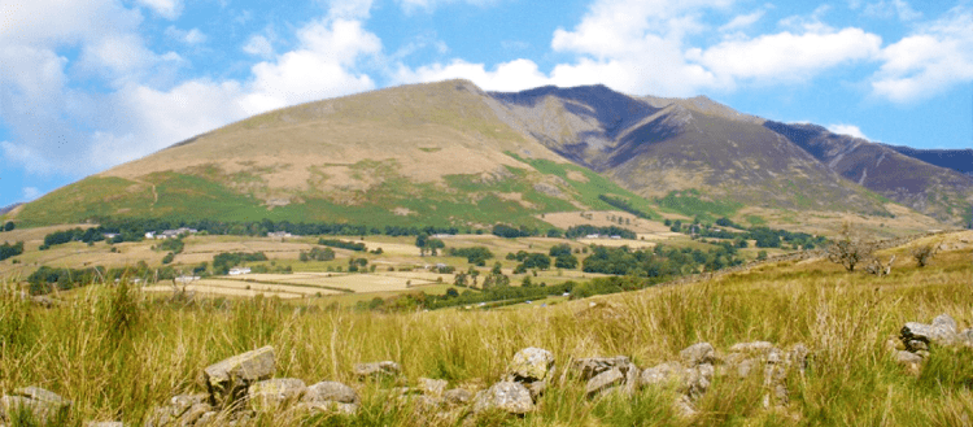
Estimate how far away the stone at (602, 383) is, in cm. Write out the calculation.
Opposite edges: (585, 389), (624, 372)
Real size ≈ 39.7 cm
Size in pixels = sqrt((624 - 585)^2 + (389 - 372)^2) = 43 px
Focal length ≈ 540 px
Distance = focal length * real size / size in pixels = 540 * 39.7 / 43 = 498.6 cm
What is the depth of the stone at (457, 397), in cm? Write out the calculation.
Opposite edges: (442, 396), (472, 396)
Real size ≈ 26.8 cm
Size in pixels = 472 - 442 = 30 px
Distance = focal length * real size / size in pixels = 540 * 26.8 / 30 = 482.4 cm
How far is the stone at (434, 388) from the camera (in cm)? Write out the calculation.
Opposite edges: (418, 384), (447, 386)
Real size ≈ 27.5 cm
Size in pixels = sqrt((447 - 418)^2 + (386 - 384)^2) = 29 px
Distance = focal length * real size / size in pixels = 540 * 27.5 / 29 = 512.1 cm
